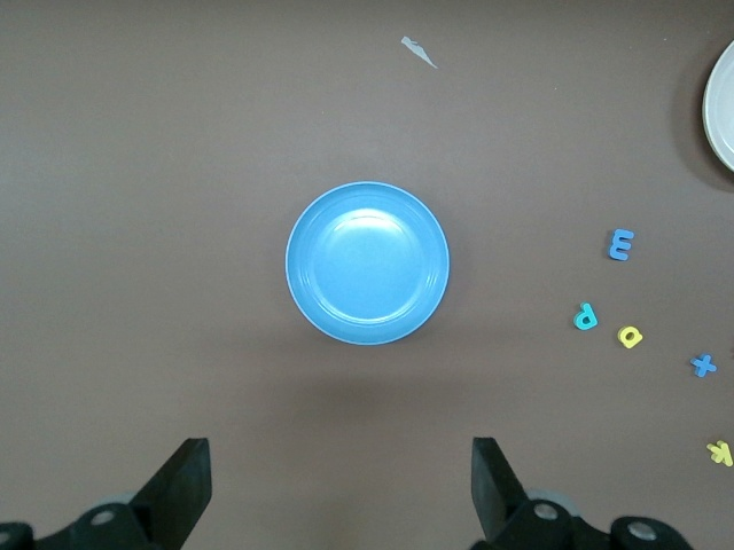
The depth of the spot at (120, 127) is 544 mm.
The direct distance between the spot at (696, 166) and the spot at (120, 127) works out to 713 mm.
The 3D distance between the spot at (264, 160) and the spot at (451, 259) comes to 262 mm.
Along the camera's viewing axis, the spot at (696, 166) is 544 mm out.
